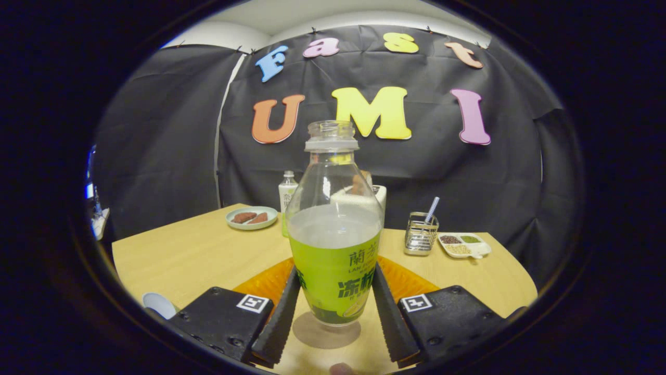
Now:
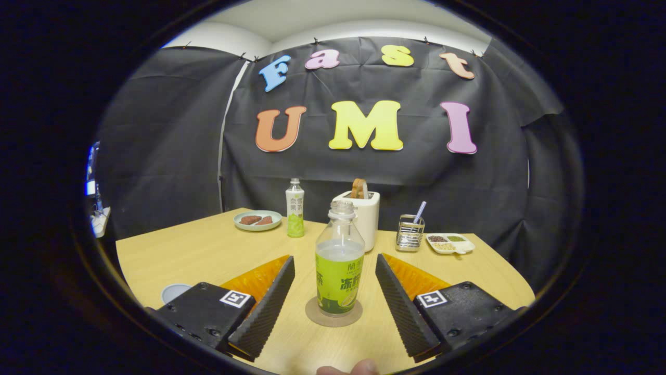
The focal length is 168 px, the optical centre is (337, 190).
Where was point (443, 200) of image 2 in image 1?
[455, 196]
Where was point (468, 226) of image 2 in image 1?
[481, 225]
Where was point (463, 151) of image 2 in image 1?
[476, 142]
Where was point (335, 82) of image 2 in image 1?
[335, 69]
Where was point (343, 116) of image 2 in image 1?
[345, 103]
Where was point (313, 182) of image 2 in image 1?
hidden
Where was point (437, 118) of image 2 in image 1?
[447, 106]
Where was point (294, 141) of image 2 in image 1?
[292, 131]
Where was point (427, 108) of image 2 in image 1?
[436, 94]
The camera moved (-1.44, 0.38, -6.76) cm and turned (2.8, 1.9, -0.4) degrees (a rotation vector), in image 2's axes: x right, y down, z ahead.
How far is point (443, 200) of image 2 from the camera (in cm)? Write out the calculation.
Match in image 1: (455, 196)
Lens distortion: too large to triangulate
Estimated depth: about 58.0 cm
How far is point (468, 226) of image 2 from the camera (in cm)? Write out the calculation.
Match in image 1: (481, 225)
Lens distortion: too large to triangulate
Estimated depth: about 53.9 cm
